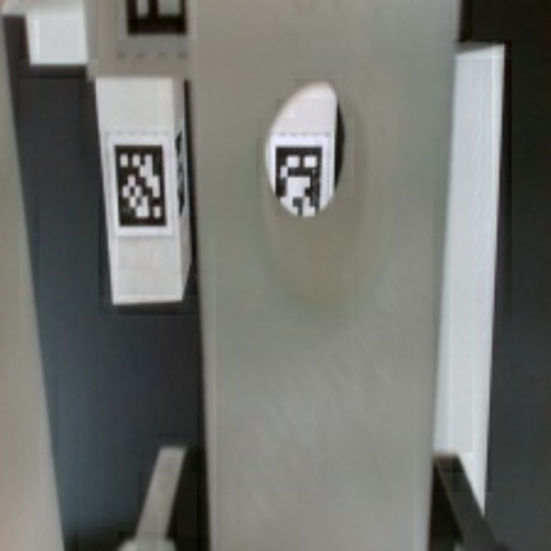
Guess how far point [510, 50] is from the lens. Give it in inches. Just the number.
7.4

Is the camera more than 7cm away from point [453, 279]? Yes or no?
yes

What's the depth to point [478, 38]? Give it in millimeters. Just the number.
186

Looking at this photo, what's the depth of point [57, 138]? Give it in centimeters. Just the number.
19.3

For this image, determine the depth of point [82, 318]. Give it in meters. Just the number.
0.212

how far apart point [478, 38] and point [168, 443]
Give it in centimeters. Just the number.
20.3

